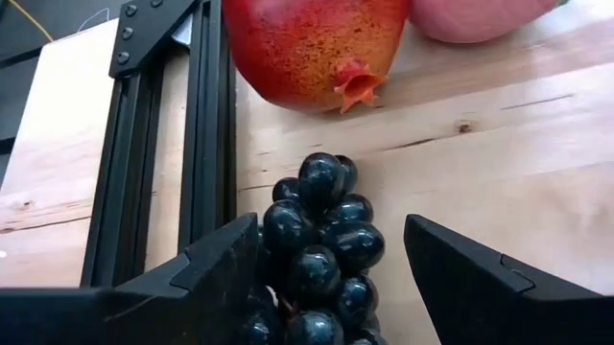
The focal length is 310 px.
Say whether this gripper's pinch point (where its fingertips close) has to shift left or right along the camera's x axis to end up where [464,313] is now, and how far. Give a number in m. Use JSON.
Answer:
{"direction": "right", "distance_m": 0.027}

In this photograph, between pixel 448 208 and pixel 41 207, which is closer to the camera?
pixel 448 208

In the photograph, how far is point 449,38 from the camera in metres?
0.14

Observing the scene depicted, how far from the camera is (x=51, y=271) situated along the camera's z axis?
184 mm

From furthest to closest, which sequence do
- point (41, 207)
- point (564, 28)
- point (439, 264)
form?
point (41, 207) > point (564, 28) > point (439, 264)

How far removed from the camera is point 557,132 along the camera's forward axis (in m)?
0.13

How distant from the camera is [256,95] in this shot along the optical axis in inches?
7.13

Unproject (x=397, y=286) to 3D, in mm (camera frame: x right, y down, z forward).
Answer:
(37, 46, 129)

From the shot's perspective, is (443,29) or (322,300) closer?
(322,300)

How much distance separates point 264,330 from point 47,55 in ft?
1.00

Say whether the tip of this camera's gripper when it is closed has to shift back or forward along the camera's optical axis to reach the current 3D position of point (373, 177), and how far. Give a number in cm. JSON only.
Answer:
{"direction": "forward", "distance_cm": 3.7}

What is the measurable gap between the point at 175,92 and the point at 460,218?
6.89 inches

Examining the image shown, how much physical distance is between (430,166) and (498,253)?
0.231 ft

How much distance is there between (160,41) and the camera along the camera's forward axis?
7.50 inches

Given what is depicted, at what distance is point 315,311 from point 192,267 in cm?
4.4

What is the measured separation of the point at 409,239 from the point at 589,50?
12.4cm

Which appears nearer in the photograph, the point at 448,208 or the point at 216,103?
the point at 448,208

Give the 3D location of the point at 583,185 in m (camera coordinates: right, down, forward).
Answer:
(0.108, 0.004, 0.121)

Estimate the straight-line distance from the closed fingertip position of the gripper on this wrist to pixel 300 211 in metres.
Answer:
0.01

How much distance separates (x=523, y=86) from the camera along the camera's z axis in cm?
14.0

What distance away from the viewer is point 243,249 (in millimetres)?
85

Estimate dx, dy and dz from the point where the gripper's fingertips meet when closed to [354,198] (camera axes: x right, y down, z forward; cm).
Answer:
(0.7, -1.0, 0.9)

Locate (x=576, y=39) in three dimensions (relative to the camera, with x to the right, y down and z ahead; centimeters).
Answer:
(12.2, -6.2, 14.0)

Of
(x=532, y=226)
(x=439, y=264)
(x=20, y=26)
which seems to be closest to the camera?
(x=439, y=264)

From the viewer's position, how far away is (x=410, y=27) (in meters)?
0.17

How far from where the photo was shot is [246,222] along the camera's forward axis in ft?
0.31
